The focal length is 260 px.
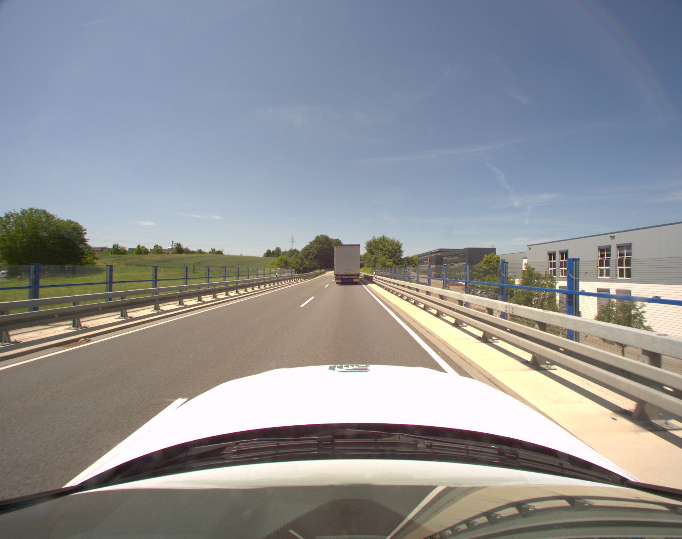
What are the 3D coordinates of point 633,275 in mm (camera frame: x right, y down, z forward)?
(42655, 1153, 37789)

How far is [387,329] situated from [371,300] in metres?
6.51

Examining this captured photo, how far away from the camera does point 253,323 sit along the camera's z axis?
7.45 meters

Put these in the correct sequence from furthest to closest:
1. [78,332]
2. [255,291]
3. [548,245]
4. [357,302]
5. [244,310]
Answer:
[548,245] → [255,291] → [357,302] → [244,310] → [78,332]

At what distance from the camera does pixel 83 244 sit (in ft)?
243

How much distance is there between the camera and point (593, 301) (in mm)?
43913

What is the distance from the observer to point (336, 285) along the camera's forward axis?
940 inches

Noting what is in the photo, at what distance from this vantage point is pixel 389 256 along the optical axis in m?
53.7

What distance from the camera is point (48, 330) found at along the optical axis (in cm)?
605

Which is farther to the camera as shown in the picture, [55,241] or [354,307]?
[55,241]

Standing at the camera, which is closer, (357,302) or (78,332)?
(78,332)

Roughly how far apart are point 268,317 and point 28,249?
9079 centimetres

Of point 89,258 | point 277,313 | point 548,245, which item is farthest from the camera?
point 89,258

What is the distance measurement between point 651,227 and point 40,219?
395 feet

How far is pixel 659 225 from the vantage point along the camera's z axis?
3471 centimetres

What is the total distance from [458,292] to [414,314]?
182cm

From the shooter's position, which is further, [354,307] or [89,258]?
[89,258]

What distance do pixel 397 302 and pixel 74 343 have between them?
9772 millimetres

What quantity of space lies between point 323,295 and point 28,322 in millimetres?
11335

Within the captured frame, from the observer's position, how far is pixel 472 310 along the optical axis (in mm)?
5059

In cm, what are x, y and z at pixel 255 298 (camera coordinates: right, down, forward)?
(-495, 167, 1395)

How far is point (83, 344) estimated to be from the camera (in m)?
5.37

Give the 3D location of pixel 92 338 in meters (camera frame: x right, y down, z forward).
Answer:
(-5.78, 1.58, 5.82)
